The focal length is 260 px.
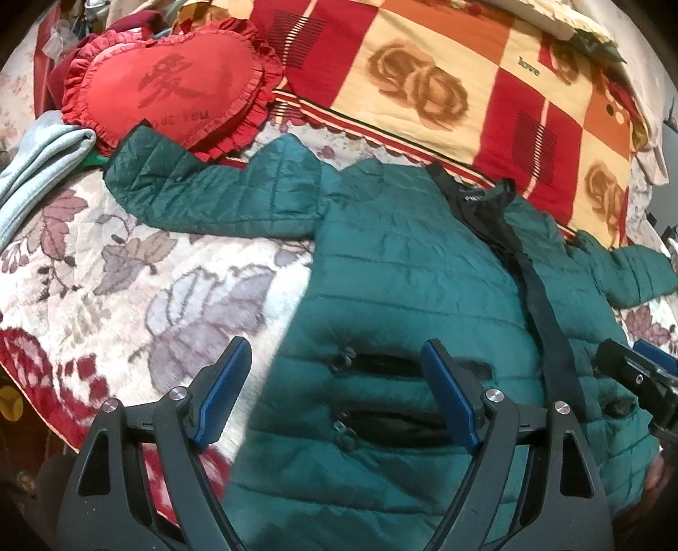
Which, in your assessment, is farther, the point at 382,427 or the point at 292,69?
the point at 292,69

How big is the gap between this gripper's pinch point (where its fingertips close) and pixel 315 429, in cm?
5.7

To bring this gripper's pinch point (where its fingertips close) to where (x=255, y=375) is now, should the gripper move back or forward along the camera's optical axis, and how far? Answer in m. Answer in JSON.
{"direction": "forward", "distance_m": 0.046}

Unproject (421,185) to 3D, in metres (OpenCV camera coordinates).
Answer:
(0.137, -0.148, 0.387)

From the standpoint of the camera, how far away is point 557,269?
0.904 feet

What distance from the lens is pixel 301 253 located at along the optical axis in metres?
0.272

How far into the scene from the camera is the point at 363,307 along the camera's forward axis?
0.195m

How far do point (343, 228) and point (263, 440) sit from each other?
0.198 meters

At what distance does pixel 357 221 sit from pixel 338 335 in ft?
0.431

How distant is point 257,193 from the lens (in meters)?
0.279

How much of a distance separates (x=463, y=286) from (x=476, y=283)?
1.8cm

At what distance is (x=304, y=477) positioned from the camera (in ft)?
0.382

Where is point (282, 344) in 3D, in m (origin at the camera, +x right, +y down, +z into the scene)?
(-0.037, 0.045, 0.172)

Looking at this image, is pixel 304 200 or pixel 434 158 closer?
pixel 304 200

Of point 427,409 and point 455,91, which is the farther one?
point 455,91

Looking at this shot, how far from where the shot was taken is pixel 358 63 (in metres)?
0.366

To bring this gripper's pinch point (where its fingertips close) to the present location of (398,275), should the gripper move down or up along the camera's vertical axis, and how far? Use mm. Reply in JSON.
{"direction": "up", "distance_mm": 37}

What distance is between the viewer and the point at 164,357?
0.579 ft

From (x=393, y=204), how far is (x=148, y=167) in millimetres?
368

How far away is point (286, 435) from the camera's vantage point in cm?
13.3

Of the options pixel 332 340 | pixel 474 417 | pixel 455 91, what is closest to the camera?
pixel 474 417

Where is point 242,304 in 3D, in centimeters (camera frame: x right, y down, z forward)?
(-7.8, 2.2, 20.9)

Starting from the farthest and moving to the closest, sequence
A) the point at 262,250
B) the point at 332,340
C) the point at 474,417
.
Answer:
the point at 262,250
the point at 332,340
the point at 474,417

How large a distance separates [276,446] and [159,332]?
14.7cm

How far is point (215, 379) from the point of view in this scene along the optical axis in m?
0.081

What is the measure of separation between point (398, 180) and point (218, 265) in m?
0.296

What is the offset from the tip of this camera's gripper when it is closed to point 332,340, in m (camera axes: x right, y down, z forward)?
(-0.002, 0.008, 0.044)
